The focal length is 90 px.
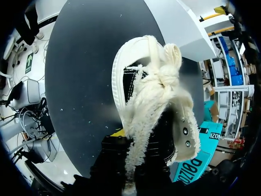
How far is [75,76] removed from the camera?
0.143 m

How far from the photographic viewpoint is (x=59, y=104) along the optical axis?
12.9 centimetres

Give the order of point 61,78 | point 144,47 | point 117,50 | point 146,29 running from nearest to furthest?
point 144,47 < point 61,78 < point 117,50 < point 146,29

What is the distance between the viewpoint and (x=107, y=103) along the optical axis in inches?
6.69

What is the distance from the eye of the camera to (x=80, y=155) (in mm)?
139

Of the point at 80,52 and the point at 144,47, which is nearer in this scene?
the point at 144,47

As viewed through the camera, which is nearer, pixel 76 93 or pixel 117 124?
pixel 76 93

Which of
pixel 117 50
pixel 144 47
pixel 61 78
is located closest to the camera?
pixel 144 47

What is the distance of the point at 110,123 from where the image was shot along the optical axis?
172mm

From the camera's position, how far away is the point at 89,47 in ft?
0.500

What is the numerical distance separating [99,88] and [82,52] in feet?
0.297

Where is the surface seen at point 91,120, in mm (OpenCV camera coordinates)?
(-77, 47, 156)

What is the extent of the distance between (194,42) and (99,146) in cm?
36.3

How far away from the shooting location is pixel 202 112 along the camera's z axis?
1.277 ft

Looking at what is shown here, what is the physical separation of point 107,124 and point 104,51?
159 mm

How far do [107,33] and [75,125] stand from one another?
0.222m

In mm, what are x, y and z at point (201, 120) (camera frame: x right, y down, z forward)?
(443, 149, 385)

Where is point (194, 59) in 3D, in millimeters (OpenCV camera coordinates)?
(336, -191, 323)

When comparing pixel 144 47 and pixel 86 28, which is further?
pixel 86 28

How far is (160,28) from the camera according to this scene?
0.765 feet

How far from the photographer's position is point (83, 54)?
0.148m

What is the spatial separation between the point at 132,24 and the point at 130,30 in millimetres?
34

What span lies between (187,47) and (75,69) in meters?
0.319
